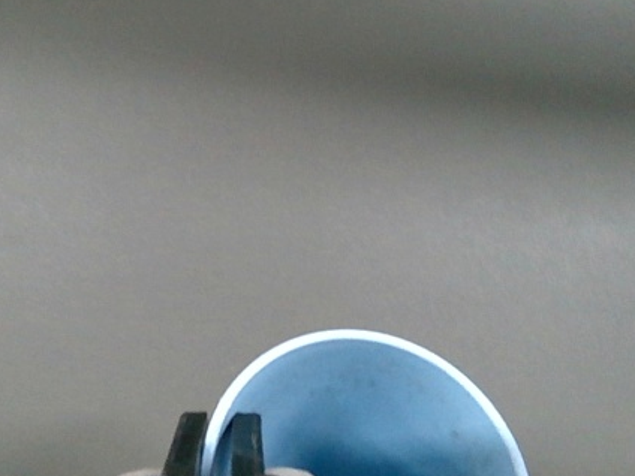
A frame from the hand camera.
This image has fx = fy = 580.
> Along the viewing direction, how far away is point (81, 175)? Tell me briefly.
The camera is 39.3 cm from point (81, 175).
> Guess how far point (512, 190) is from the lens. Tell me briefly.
It's about 45.1 cm away.
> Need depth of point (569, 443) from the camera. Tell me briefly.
Looks like 42.9 cm.
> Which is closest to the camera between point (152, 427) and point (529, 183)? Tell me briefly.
Point (152, 427) is nearer the lens.
